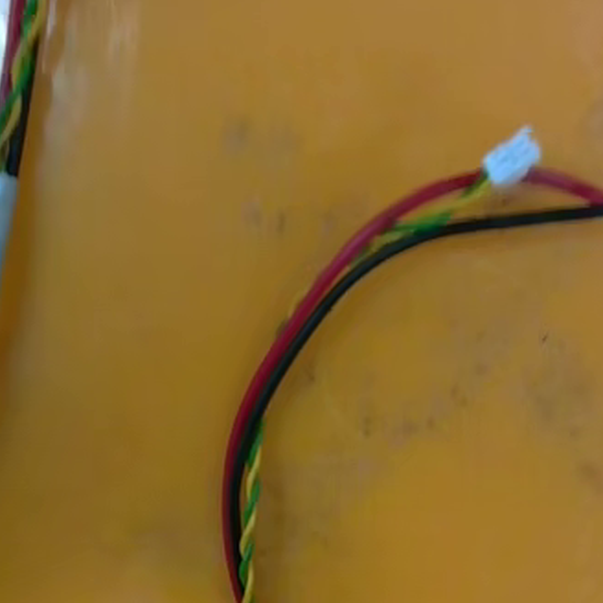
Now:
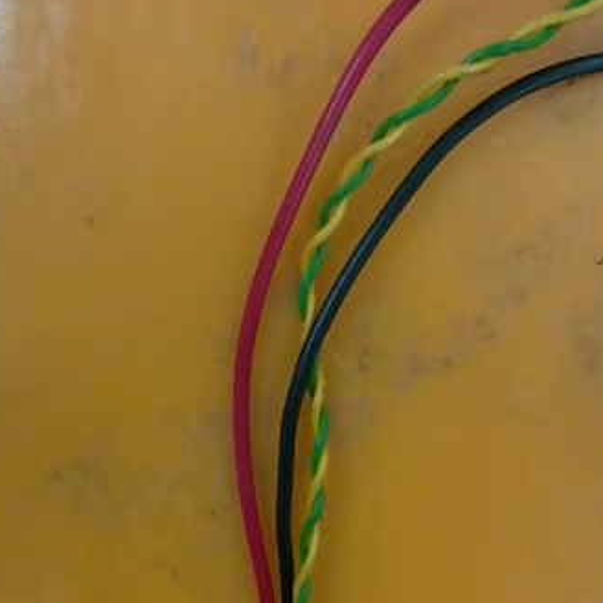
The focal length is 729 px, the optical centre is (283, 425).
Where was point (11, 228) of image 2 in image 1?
[89, 351]
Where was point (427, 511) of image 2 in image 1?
[426, 538]
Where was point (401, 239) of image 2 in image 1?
[385, 335]
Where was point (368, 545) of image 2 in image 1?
[382, 566]
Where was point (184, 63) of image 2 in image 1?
[207, 220]
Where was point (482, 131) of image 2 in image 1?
[440, 248]
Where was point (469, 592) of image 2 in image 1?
[466, 598]
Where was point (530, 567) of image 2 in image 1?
[513, 575]
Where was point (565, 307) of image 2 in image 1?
[520, 376]
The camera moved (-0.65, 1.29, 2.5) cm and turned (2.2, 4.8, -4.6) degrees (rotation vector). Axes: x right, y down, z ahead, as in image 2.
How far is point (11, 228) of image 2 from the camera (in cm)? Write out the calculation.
In image 1: (89, 351)
Lens distortion: small
Corrected for the turn = (89, 351) rotated by (-2.2, -4.8, 4.6) degrees = (29, 359)
Disparity in y = 359 − 228 = 131 px
Pixels from centre = 359 − 425 = -66 px
Depth = (focal length × move down − pixels from centre × move ahead) ÷ disparity = (729 × 1.29 − (-66) × 2.5) ÷ 131 = (940.41 − (-165)) ÷ 131 = 1105.41 ÷ 131 = 8.4 cm
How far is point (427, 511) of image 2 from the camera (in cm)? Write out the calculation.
In image 1: (426, 538)
Lens distortion: small
Corrected for the turn = (426, 538) rotated by (-2.2, -4.8, 4.6) degrees = (354, 574)
Disparity in x = 354 − 427 = -73 px
Pixels from centre = 354 − 283 = 71 px
Depth = (focal length × move right − pixels from centre × move ahead) ÷ disparity = (729 × (-0.65) − 71 × 2.5) ÷ (-73) = (-473.85 − 177.5) ÷ (-73) = -651.35 ÷ (-73) = 8.9 cm
